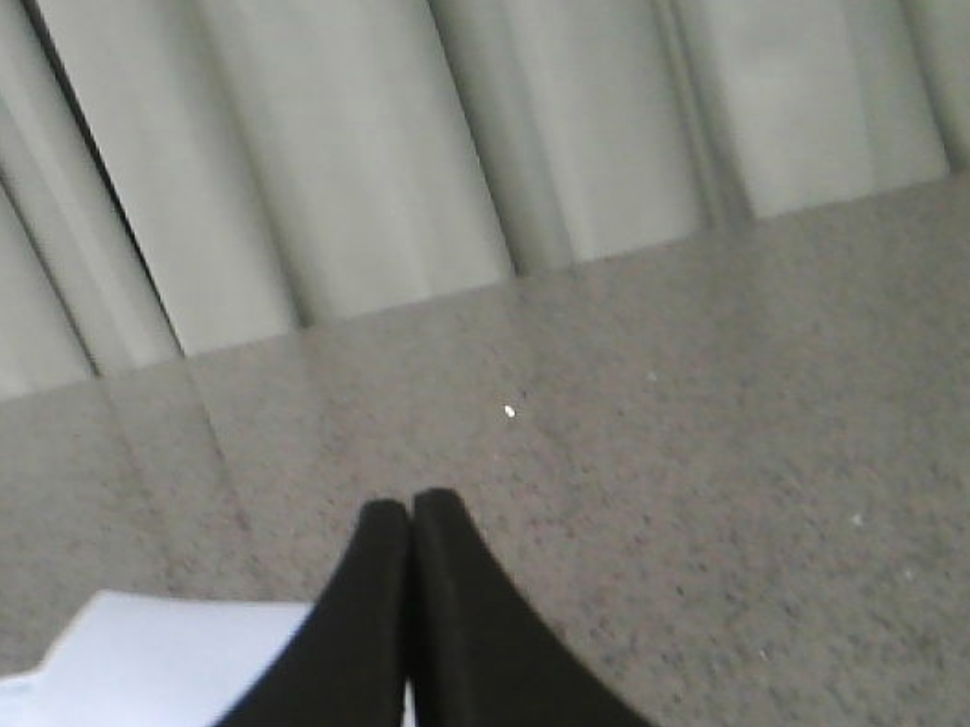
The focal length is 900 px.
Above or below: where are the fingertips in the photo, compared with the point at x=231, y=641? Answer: above
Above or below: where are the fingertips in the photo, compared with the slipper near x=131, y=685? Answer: above
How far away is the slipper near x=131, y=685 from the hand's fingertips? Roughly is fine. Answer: 0.17 m
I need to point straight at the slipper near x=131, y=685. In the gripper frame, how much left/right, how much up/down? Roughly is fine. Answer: left by 0.08 m, down by 0.11 m
